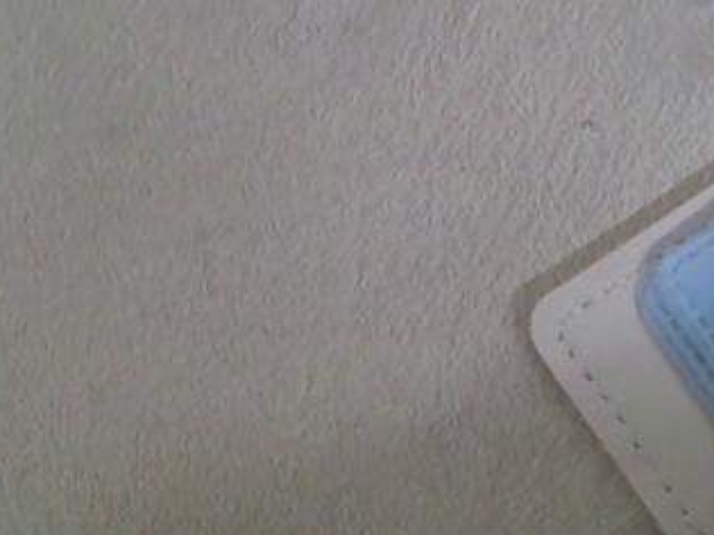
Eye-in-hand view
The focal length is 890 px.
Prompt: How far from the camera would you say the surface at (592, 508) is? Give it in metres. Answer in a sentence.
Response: Measured from the camera, the surface at (592, 508) is 0.104 m away.

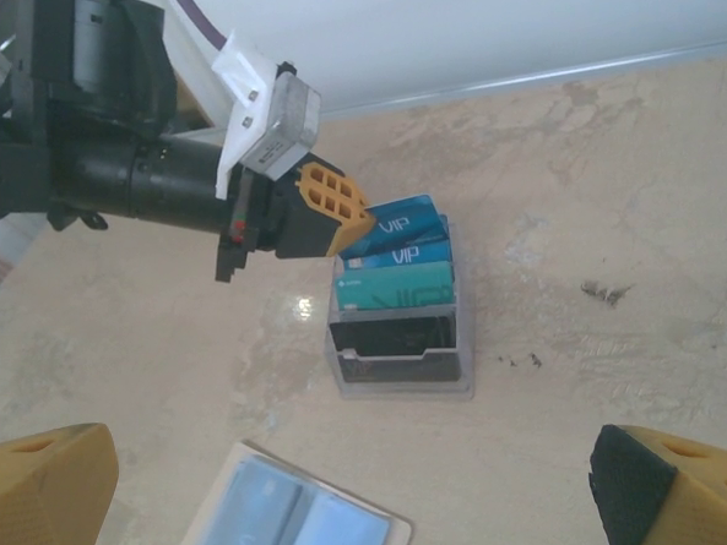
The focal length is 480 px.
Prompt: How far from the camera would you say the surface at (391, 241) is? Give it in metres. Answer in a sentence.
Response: Measured from the camera, the surface at (391, 241) is 0.382 m away.

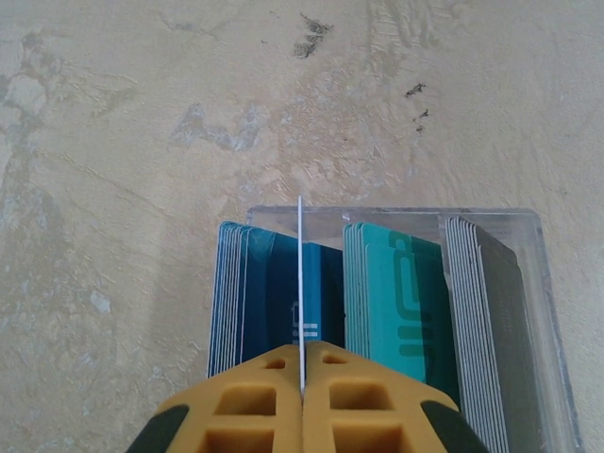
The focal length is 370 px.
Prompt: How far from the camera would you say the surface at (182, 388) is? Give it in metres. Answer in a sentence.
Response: Measured from the camera, the surface at (182, 388) is 0.177 m away.

